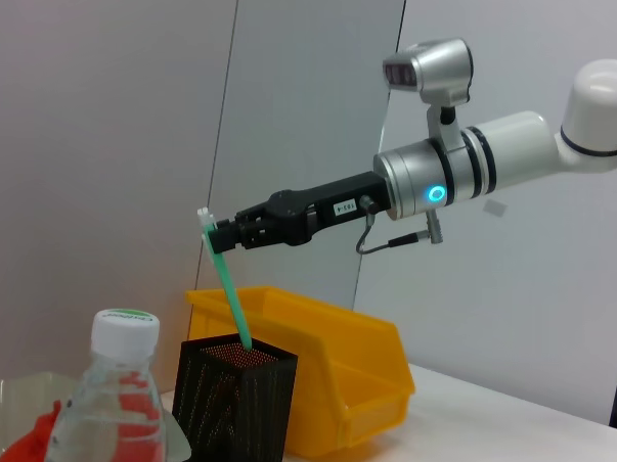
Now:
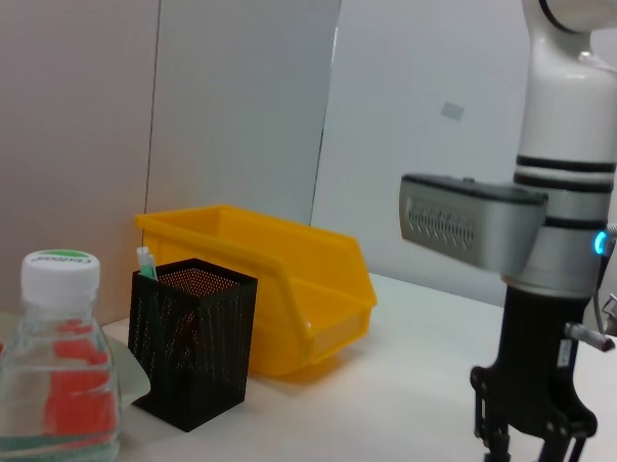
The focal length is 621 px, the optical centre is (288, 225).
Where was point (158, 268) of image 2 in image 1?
[204, 340]
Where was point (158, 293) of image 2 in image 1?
[204, 364]
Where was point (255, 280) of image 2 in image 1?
[295, 357]
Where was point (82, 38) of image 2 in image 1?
[153, 130]
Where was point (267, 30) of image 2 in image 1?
[318, 127]
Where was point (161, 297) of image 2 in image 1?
[206, 368]
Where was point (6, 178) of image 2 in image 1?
[76, 250]
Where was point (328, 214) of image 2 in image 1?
[370, 302]
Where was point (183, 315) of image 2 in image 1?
[226, 385]
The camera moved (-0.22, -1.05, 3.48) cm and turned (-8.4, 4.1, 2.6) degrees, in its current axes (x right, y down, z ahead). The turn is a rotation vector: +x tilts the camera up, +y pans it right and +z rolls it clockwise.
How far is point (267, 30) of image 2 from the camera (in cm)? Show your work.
In image 1: (318, 127)
Lens distortion: small
With the camera's turn undone = (318, 127) rotated by (8.4, -4.1, -2.6) degrees = (267, 31)
Shift in y = 31 − 30 = 1 px, too small to triangulate
Estimated depth ≈ 80.1 cm
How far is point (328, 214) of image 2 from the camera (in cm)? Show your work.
In image 1: (370, 302)
Lens distortion: small
With the camera's turn undone = (370, 302) rotated by (8.4, -4.1, -2.6) degrees = (326, 208)
Shift in y = 208 − 214 = -6 px, too small to triangulate
Estimated depth ≈ 103.1 cm
